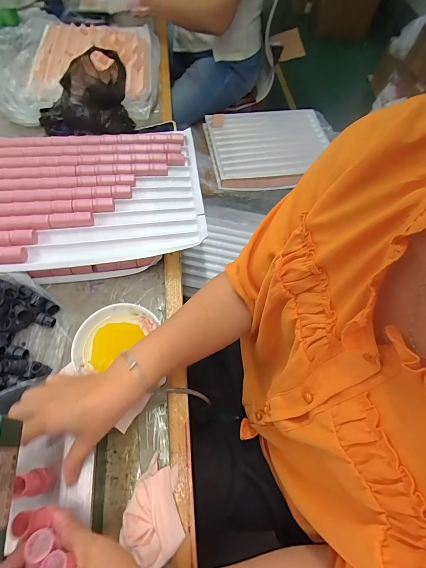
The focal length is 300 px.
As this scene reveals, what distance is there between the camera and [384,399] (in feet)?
0.704

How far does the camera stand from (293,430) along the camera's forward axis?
0.296m

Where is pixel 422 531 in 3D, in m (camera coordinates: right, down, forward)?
(0.132, 0.157, 0.190)

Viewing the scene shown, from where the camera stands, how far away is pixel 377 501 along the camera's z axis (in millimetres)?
220

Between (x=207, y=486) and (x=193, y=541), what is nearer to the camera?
(x=193, y=541)

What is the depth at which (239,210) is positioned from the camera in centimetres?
100.1

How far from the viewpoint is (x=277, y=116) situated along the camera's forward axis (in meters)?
1.070

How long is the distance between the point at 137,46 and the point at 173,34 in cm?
34.4

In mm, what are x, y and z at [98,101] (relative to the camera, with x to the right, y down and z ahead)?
(-254, -404, 663)

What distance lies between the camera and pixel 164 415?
1.405 feet

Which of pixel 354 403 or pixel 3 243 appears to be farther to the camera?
pixel 3 243

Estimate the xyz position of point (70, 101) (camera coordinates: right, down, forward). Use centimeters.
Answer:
(-29.4, -37.7, 62.1)

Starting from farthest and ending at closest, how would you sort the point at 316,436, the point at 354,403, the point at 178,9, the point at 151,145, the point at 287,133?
the point at 287,133 → the point at 178,9 → the point at 151,145 → the point at 316,436 → the point at 354,403

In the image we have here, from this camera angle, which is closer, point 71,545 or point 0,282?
point 71,545

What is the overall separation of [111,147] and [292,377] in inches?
21.94

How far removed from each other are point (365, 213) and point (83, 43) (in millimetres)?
997

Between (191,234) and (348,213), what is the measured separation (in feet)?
1.034

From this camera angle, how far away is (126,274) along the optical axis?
0.536 meters

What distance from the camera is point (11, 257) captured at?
0.473m

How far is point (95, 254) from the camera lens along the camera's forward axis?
494 mm

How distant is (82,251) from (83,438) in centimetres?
29.0

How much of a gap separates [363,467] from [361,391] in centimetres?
5.4

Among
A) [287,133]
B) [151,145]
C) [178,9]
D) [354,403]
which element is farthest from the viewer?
[287,133]
